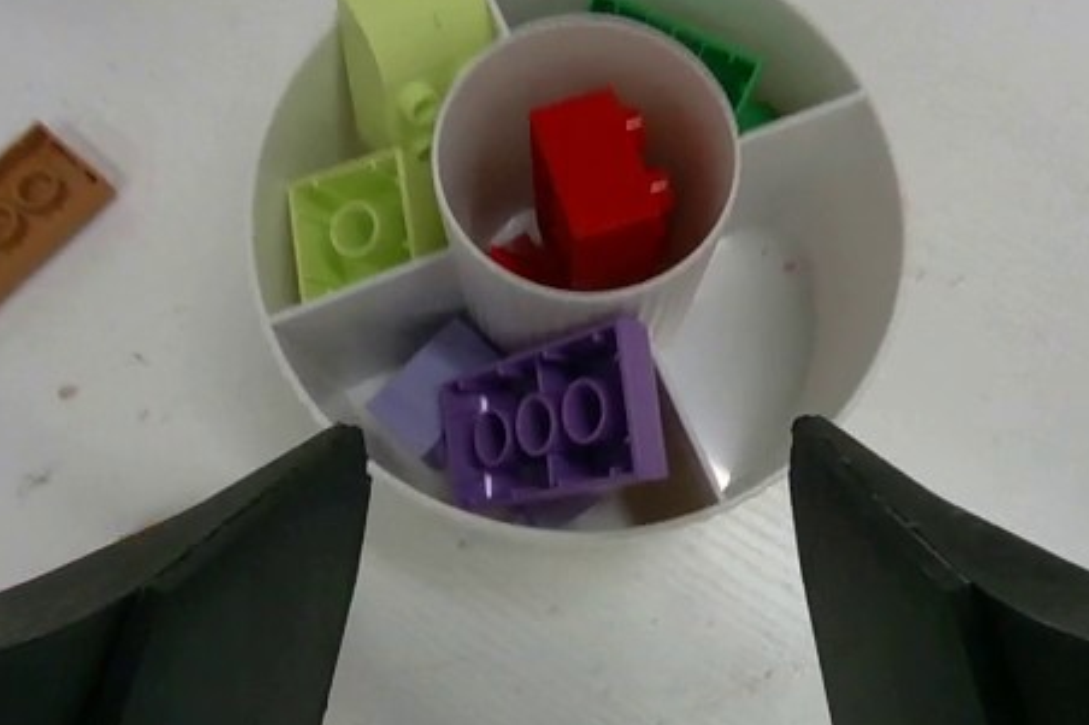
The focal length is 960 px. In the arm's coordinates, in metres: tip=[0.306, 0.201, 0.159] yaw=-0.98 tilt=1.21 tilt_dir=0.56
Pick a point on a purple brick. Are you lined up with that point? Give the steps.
Purple brick: at (555, 417)
Spot straight below the gripper: (571, 489)
Error right in the picture ~ -0.003 m
Error up in the picture ~ 0.015 m
Picture right, in the arm's axes = (cos(yaw), sin(yaw)) = (cos(-0.98), sin(-0.98)) = (0.557, -0.830)
Picture up, in the arm's axes = (-sin(yaw), cos(yaw)) = (0.830, 0.557)
Move = error right * picture right + error up * picture up = -0.003 * (0.557, -0.830) + 0.015 * (0.830, 0.557) = (0.011, 0.011) m
New position = tip + move = (0.306, 0.201) + (0.011, 0.011) = (0.317, 0.212) m
Length of the move = sqrt(0.011**2 + 0.011**2) = 0.016 m
Lined up (within 0.02 m)? 0.016 < 0.02, so yes
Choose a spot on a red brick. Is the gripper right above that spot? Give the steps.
Red brick: at (603, 186)
Spot straight below the gripper: (571, 489)
Error right in the picture ~ 0.007 m
Error up in the picture ~ 0.060 m
Picture right, in the arm's axes = (cos(yaw), sin(yaw)) = (cos(-0.98), sin(-0.98)) = (0.557, -0.830)
Picture up, in the arm's axes = (-sin(yaw), cos(yaw)) = (0.830, 0.557)
Move = error right * picture right + error up * picture up = 0.007 * (0.557, -0.830) + 0.060 * (0.830, 0.557) = (0.054, 0.028) m
New position = tip + move = (0.306, 0.201) + (0.054, 0.028) = (0.360, 0.229) m
Length of the move = sqrt(0.054**2 + 0.028**2) = 0.061 m
Lined up (within 0.02 m)? 0.061 >= 0.02, so no
